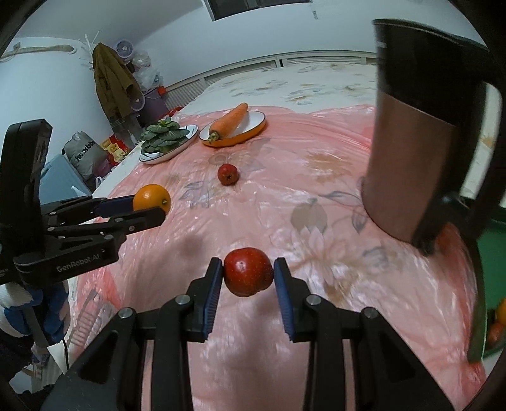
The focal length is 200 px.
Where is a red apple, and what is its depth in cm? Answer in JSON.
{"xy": [248, 273], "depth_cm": 11.3}
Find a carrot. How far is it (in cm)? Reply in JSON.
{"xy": [224, 126], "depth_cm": 40.4}
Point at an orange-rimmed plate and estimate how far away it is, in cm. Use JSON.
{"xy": [253, 123], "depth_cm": 44.0}
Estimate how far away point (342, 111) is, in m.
0.37
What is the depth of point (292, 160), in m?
0.31
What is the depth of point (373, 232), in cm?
20.0
